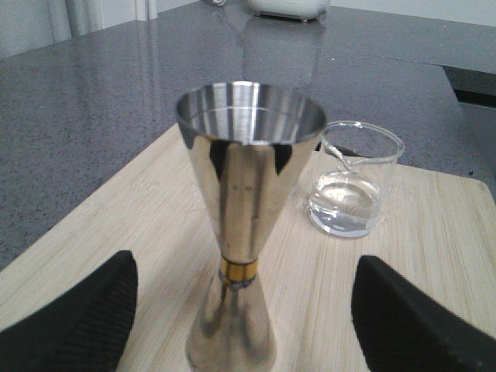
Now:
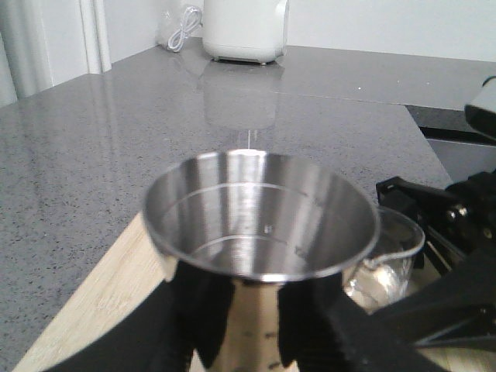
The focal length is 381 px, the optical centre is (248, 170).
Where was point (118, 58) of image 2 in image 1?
[164, 9]
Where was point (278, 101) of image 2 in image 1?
[313, 54]
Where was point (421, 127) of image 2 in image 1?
[457, 90]
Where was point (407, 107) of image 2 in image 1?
[444, 68]
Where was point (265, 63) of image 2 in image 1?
[306, 21]
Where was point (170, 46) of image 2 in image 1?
[214, 0]
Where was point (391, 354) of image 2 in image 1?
on the gripper
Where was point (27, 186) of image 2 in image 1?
[78, 104]
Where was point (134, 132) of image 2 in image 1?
[173, 71]
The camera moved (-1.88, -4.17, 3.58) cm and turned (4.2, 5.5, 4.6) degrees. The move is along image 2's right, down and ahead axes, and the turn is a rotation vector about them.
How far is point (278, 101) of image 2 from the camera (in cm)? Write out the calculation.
In image 1: (313, 54)
Lens distortion: small
Corrected for the turn = (313, 54) rotated by (-4.2, -5.5, -4.6) degrees = (267, 82)
Shift in y = 82 - 101 = -19 px
Pixels from centre = 82 - 170 = -88 px
Depth = (focal length * move down - pixels from centre * move ahead) / shift = (381 * (-4.17) - (-88) * 3.58) / (-19) = (-1588.77 - (-315.04)) / (-19) = -1273.73 / (-19) = 67.0 cm
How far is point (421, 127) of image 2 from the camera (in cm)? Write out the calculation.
In image 1: (457, 90)
Lens distortion: small
Corrected for the turn = (457, 90) rotated by (-4.2, -5.5, -4.6) degrees = (404, 108)
Shift in y = 108 - 127 = -19 px
Pixels from centre = 108 - 170 = -62 px
Depth = (focal length * move down - pixels from centre * move ahead) / shift = (381 * (-4.17) - (-62) * 3.58) / (-19) = (-1588.77 - (-221.96)) / (-19) = -1366.81 / (-19) = 71.9 cm
